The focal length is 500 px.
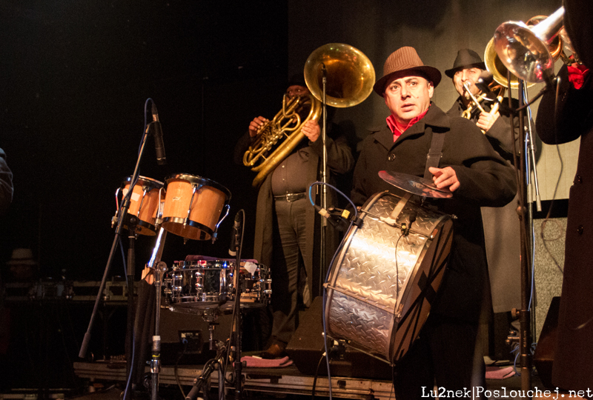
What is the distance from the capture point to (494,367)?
11.6 ft

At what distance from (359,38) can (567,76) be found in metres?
3.46

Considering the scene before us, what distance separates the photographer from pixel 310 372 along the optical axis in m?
3.14

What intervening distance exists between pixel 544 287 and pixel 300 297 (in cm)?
200

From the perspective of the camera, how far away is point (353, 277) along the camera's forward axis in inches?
81.0

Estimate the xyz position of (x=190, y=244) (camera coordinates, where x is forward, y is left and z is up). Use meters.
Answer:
(5.57, 1.19, -0.49)

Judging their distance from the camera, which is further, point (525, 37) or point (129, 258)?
point (129, 258)

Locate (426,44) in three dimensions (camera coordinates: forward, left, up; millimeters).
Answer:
(4414, -1150, 1373)

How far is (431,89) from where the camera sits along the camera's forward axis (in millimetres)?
2633

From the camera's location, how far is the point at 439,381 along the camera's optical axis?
202cm

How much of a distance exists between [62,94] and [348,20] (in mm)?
2984

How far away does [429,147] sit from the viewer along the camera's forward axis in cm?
224

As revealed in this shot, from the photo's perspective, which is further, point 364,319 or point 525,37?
point 364,319

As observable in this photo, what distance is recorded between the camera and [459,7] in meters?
4.31

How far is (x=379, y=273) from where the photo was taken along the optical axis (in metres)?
2.01

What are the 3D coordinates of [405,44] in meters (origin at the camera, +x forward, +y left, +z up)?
(4.50, -0.99, 1.40)

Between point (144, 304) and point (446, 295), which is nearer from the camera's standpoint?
point (446, 295)

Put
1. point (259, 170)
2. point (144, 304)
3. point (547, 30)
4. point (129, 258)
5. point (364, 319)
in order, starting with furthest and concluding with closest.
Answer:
point (259, 170) → point (144, 304) → point (129, 258) → point (364, 319) → point (547, 30)

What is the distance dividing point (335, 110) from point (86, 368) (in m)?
3.12

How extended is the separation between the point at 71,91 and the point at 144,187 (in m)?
2.28

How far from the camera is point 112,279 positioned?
501 cm

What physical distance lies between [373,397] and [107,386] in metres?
2.68

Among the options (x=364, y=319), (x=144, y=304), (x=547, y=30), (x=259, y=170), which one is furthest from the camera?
(x=259, y=170)
